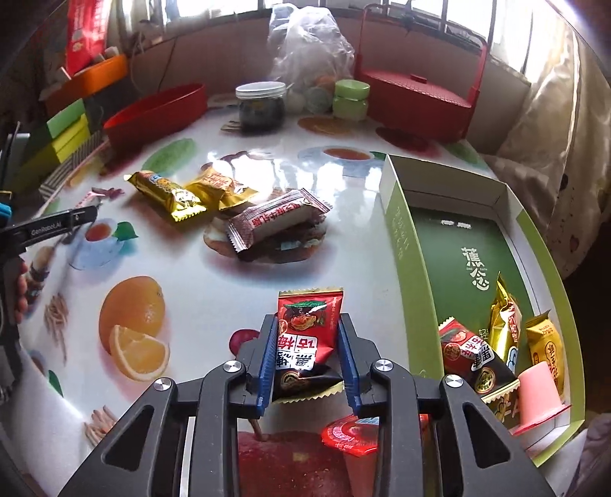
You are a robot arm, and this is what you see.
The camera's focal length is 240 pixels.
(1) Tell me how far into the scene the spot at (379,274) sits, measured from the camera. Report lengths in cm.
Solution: About 15 cm.
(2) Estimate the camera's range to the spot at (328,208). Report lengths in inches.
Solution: About 7 in.
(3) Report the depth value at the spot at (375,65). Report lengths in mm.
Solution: About 368 mm.
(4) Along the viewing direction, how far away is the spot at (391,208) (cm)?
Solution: About 16 cm.
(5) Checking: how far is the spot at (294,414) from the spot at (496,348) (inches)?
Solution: About 5 in.
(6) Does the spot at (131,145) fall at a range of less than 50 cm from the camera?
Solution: Yes.
